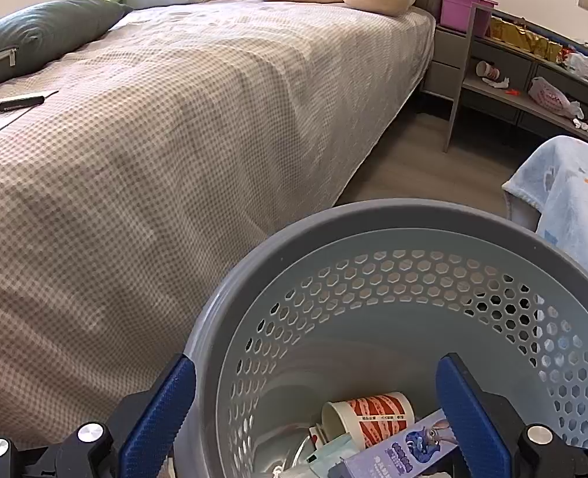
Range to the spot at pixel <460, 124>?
around 146.1 centimeters

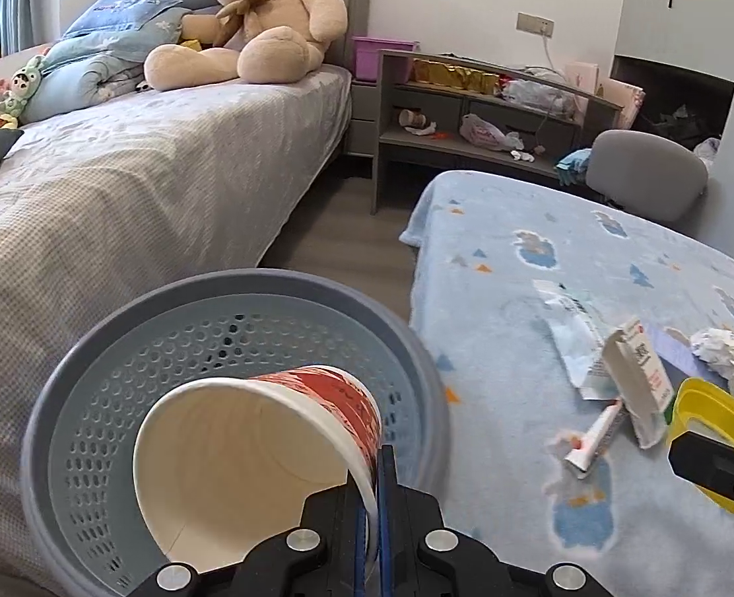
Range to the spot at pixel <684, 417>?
around 15.0 centimeters

